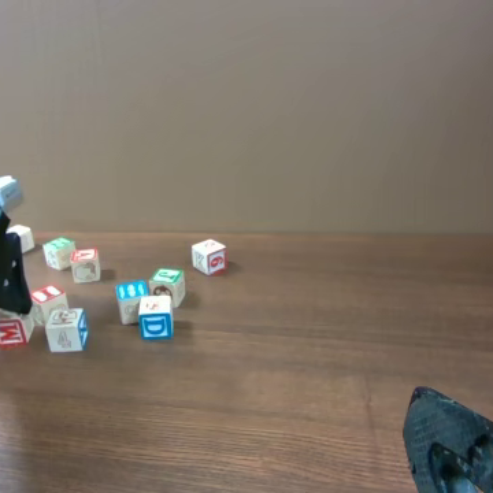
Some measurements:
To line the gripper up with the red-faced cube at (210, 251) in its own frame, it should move 0.018 meters to the right and 0.148 meters down.
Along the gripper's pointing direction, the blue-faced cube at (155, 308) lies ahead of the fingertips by 0.276 meters.
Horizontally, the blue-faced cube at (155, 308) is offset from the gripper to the left.
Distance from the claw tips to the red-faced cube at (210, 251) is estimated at 0.419 meters.
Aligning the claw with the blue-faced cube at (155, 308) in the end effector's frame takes 0.035 meters to the left and 0.152 meters down.
